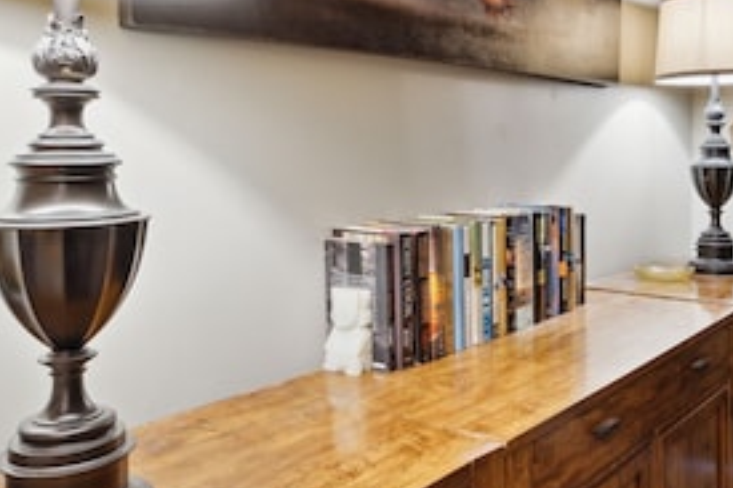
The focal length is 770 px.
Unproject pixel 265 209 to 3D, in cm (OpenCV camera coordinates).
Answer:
(-16, -7, 136)

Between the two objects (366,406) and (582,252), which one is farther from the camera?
(582,252)

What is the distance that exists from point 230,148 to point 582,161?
119 cm

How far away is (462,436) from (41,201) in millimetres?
603

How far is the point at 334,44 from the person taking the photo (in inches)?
54.1

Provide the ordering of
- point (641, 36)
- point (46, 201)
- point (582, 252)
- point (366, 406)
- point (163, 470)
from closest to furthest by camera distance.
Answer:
point (46, 201) < point (163, 470) < point (366, 406) < point (582, 252) < point (641, 36)

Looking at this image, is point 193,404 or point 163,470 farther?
point 193,404

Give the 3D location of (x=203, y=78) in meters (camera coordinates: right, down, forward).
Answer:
(-0.25, -0.27, 1.25)

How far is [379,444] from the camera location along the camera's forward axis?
1.06 metres

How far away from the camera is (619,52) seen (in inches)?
86.2

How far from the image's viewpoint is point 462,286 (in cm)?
147

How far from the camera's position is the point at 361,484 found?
0.95m

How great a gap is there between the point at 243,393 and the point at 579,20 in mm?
1311

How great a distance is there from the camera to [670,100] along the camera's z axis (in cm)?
258

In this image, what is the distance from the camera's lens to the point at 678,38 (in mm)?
2085

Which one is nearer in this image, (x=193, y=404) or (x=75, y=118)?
(x=75, y=118)

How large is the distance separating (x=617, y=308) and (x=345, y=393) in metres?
0.81

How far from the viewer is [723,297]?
186 cm

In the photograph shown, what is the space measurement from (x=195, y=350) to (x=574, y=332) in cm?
76

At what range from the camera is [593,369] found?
1324 mm

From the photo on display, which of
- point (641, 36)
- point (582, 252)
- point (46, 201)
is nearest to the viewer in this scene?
point (46, 201)

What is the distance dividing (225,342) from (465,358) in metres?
0.42

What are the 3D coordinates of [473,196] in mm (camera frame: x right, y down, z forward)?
(255, -115, 1764)
